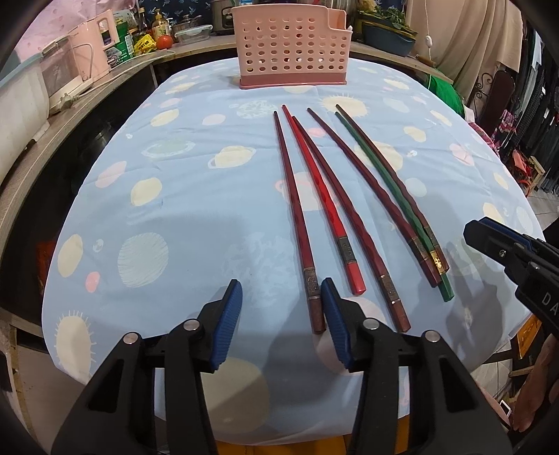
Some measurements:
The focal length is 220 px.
Input: Which is further into the scene, the table near (182, 196) or the pink holder near (293, 49)?
Output: the pink holder
Input: distance camera the spot at pixel (176, 111)
Output: around 259 mm
Input: Is the spot at pixel (357, 71) out past 810 mm from the camera?
Output: no
Input: Could you check which is nearer to the camera, the spot at pixel (130, 335) or the spot at pixel (337, 184)?
Output: the spot at pixel (130, 335)
